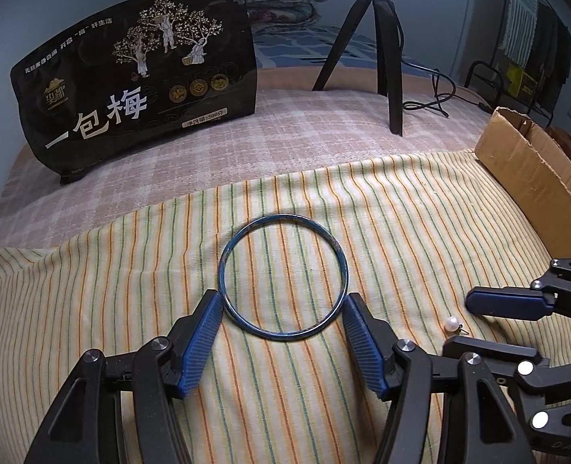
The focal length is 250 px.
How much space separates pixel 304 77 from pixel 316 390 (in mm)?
365

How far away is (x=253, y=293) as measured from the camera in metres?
0.118

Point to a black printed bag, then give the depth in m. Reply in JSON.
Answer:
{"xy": [139, 78], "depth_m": 0.154}

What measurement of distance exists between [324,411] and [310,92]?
0.314m

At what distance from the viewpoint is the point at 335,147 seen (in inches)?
7.66

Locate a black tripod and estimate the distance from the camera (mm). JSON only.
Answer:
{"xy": [386, 54], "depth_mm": 188}

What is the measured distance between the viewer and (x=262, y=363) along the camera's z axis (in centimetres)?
9.8

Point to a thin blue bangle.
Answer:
(283,275)

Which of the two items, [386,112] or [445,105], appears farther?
[445,105]

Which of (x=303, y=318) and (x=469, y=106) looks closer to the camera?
(x=303, y=318)

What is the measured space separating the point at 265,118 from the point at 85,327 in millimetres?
230

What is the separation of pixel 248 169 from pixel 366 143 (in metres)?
0.108

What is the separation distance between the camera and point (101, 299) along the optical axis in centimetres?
10.8

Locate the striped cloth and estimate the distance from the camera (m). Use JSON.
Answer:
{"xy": [119, 285], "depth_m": 0.114}

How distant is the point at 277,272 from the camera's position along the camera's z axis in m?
0.125

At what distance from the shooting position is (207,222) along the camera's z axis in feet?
0.464

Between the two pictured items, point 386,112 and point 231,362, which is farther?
point 386,112

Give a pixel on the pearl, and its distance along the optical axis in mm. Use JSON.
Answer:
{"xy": [452, 323], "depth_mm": 104}

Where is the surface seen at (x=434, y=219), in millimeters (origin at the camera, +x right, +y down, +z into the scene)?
(104, -9, 148)

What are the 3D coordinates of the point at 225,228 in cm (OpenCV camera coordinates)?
(-3.5, -0.2, 13.9)

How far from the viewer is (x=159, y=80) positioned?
0.538 feet

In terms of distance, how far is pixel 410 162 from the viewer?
0.175 meters
